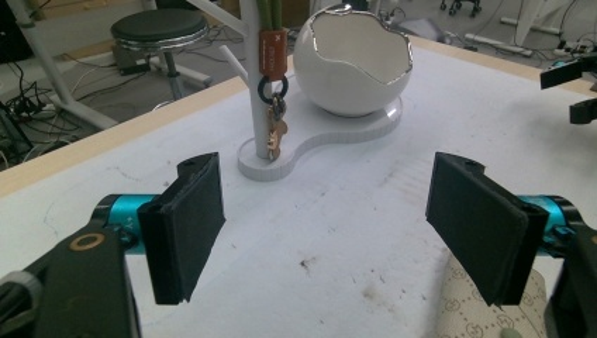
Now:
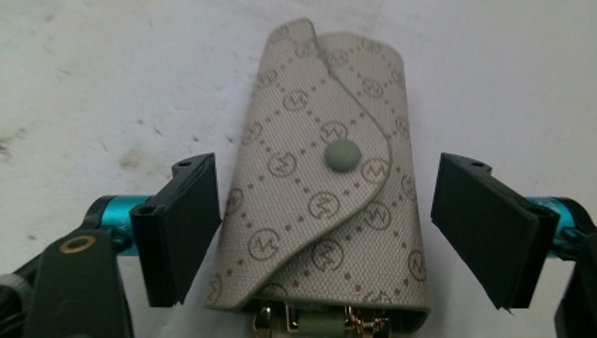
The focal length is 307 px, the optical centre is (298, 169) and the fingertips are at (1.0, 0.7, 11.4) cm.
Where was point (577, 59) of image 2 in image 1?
out of view
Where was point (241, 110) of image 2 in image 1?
[431, 280]
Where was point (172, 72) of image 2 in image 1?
[389, 243]
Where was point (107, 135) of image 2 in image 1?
[355, 274]
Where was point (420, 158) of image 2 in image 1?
out of view
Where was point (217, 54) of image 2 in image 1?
[414, 238]
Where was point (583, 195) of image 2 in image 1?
out of view
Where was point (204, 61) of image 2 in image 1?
[407, 240]
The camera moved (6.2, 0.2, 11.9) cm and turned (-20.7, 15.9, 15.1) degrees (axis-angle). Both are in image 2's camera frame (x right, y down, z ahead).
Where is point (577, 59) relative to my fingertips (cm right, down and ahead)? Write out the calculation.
Match in image 1: out of view, so can't triangulate
Depth by eye: about 16.8 cm
Right of the camera = (x - centre x) * depth / focal length = (577 - 298) * 16.8 / 307 = 15.3 cm
Down from the camera = (y - centre y) * depth / focal length = (59 - 169) * 16.8 / 307 = -6.0 cm
Offset = (right, down, depth) - fingertips = (15.3, -6.0, 16.8) - (1.0, 0.7, 11.4) = (14.3, -6.7, 5.4) cm
Is that point where the fingertips would close? no
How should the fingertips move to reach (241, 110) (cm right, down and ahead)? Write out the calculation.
Match in image 1: (431, 280)
Lens distortion: small
With the camera's turn undone = (431, 280) rotated by (20.7, -15.9, -15.1) degrees = (343, 138)
Disparity in x = 343 - 241 = 102 px
Pixels from centre = 343 - 298 = 45 px
Depth = (focal length * move right - pixels from centre * move ahead) / disparity = (307 * 6.2 - 45 * 11.9) / 102 = (1903.4 - 535.5) / 102 = 1367.9 / 102 = 13.4 cm
Right of the camera = (x - centre x) * depth / focal length = (241 - 298) * 13.4 / 307 = -2.5 cm
Down from the camera = (y - centre y) * depth / focal length = (110 - 169) * 13.4 / 307 = -2.6 cm
Offset = (right, down, depth) - fingertips = (-2.5, -2.6, 13.4) - (1.0, 0.7, 11.4) = (-3.5, -3.3, 2.0) cm
Is that point where the fingertips would close? no
